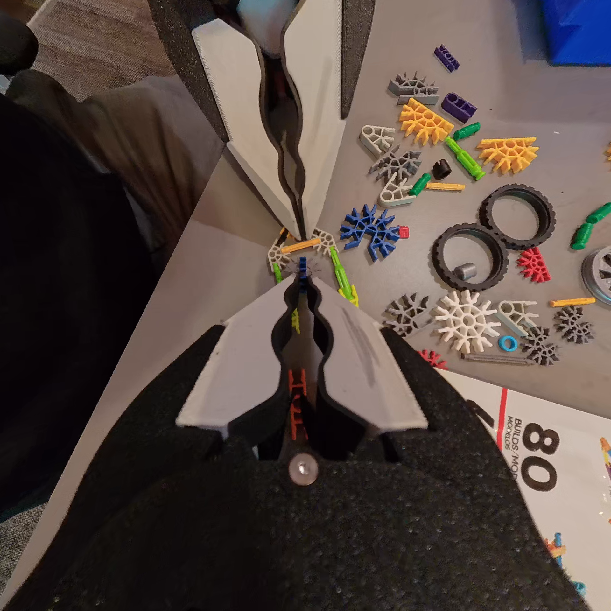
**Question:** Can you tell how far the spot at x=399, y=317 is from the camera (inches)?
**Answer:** 6.1 in.

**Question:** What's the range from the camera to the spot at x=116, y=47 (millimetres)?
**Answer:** 1095 mm.

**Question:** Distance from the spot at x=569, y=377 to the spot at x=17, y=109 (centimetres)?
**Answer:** 41.2 cm.

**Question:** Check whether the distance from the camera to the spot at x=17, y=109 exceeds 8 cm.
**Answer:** Yes.

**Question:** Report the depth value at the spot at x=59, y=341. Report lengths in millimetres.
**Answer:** 160 mm.

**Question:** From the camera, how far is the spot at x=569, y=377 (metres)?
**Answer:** 0.152 m.

